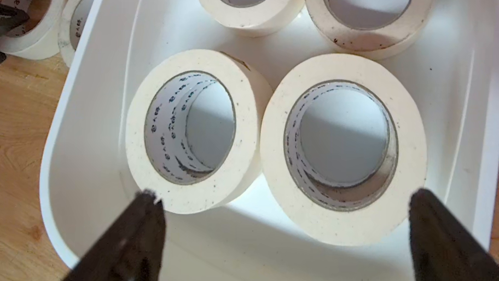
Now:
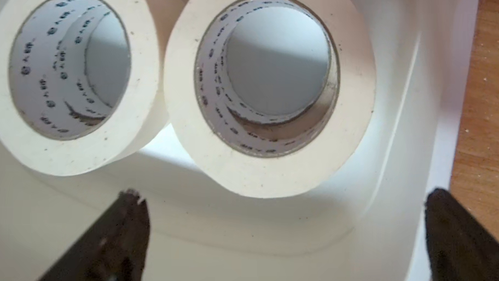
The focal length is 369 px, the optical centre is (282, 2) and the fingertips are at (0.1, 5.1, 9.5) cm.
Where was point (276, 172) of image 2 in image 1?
[347, 224]
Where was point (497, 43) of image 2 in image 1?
out of view
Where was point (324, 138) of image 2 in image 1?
[385, 199]
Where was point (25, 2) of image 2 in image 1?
[160, 76]
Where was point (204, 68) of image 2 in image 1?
[290, 136]
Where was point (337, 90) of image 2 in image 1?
[395, 161]
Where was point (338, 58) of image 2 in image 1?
[396, 134]
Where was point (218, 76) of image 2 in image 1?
[296, 144]
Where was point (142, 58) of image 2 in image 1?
[244, 124]
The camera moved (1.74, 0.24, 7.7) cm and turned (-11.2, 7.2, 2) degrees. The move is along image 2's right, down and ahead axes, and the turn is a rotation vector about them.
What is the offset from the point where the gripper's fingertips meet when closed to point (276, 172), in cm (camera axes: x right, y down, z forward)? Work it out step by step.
In image 1: (347, 224)
Lens distortion: small, but non-square pixels can throw off triangulation
Depth by eye ≈ 19.2 cm
Right of the camera ≈ -0.3 cm
Down from the camera ≈ 8.3 cm
Offset = (right, down, depth) - fingertips = (-0.3, 8.3, 19.2) - (0.1, 5.1, 9.5) = (-0.4, 3.2, 9.7) cm
Between the fingers? no
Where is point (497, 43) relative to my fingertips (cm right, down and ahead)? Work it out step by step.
In image 1: out of view, so can't triangulate
Depth by eye ≈ 25.5 cm
Right of the camera = (x - centre x) × depth / focal length = (497 - 282) × 25.5 / 369 = 14.9 cm
Down from the camera = (y - centre y) × depth / focal length = (43 - 2) × 25.5 / 369 = 2.8 cm
Offset = (right, down, depth) - fingertips = (14.9, 2.8, 25.5) - (0.1, 5.1, 9.5) = (14.8, -2.3, 16.0) cm
Between the fingers? no
